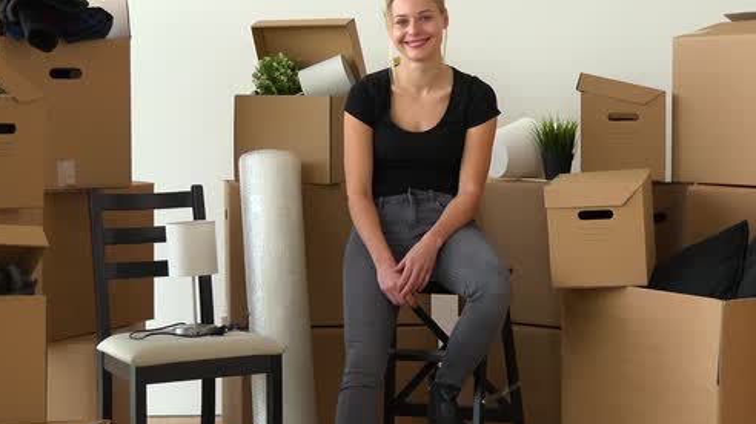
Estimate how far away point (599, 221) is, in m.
3.188
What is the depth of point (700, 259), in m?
3.115
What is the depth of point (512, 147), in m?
3.709
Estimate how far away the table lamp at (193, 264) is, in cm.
322.3
